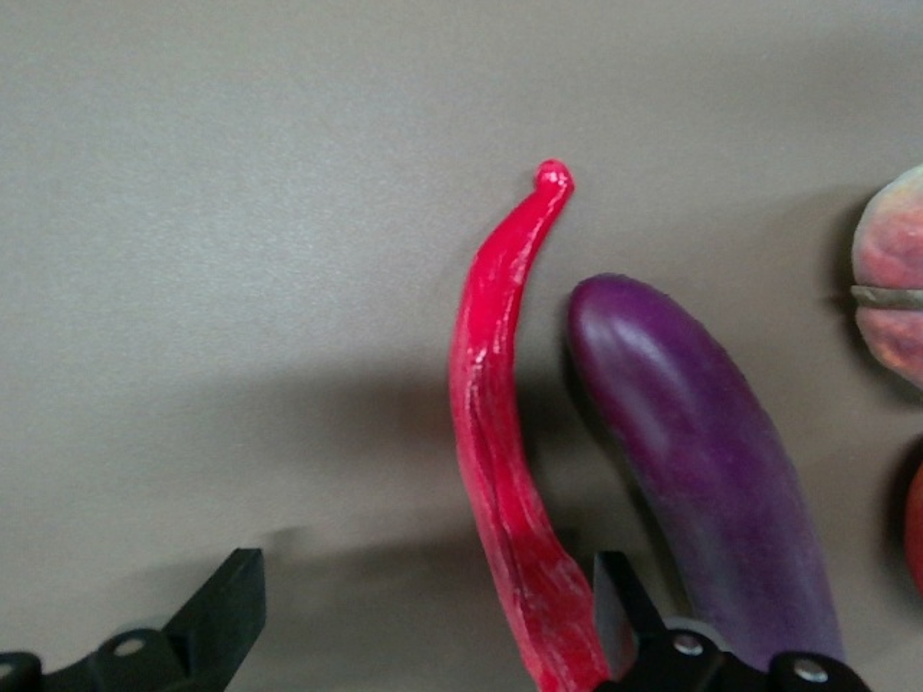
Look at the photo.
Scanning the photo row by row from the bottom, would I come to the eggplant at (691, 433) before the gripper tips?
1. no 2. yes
1
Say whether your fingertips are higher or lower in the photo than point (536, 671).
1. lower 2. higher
2
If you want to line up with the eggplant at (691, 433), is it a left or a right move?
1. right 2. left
1
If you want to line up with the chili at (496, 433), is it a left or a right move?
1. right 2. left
1
